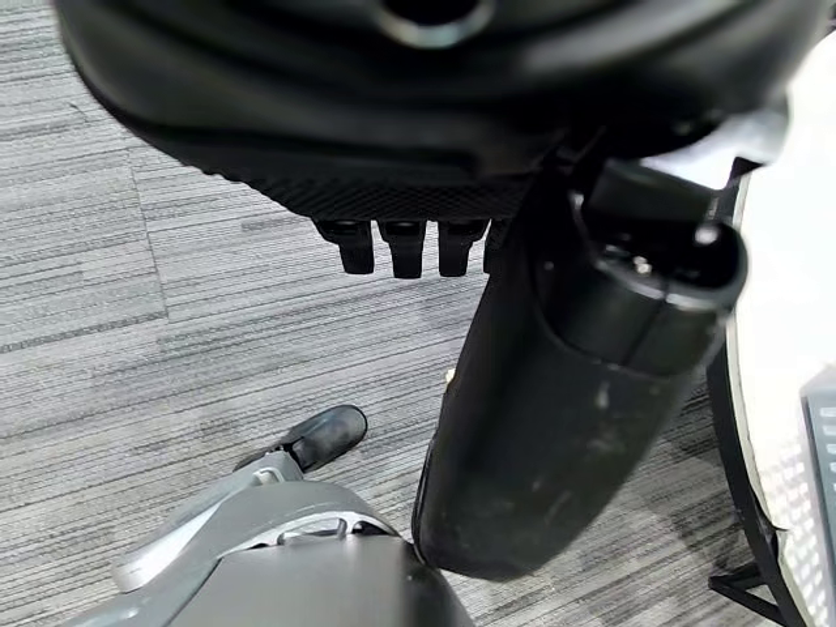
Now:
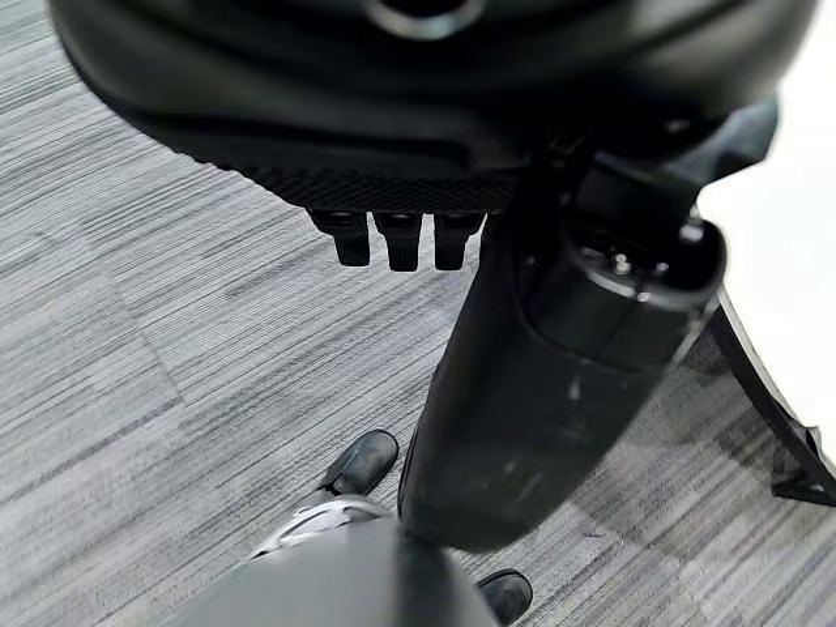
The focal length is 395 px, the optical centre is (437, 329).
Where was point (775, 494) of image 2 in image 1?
[711, 586]
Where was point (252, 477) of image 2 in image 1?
[214, 413]
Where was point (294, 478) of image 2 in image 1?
[255, 427]
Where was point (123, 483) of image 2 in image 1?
[82, 379]
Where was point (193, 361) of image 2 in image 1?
[191, 280]
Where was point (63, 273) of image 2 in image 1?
[88, 152]
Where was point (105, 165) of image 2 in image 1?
hidden
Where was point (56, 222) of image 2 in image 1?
hidden
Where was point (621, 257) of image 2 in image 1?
on the gripper
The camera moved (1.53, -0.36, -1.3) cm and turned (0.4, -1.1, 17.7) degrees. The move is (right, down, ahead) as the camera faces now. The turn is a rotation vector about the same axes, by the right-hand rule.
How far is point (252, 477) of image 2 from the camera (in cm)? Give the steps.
In image 1: (214, 413)
Lens distortion: small
With the camera's turn undone = (214, 413) rotated by (-0.4, 1.1, -17.7) degrees = (259, 477)
Shift in x = 259 − 252 = 7 px, too small to triangulate
Depth by eye ≈ 56.3 cm
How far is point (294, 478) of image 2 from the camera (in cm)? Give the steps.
In image 1: (255, 427)
Lens distortion: small
With the camera's turn undone = (255, 427) rotated by (-0.4, 1.1, -17.7) degrees = (302, 478)
Shift in x = 302 − 294 = 8 px, too small to triangulate
Depth by eye ≈ 57.1 cm
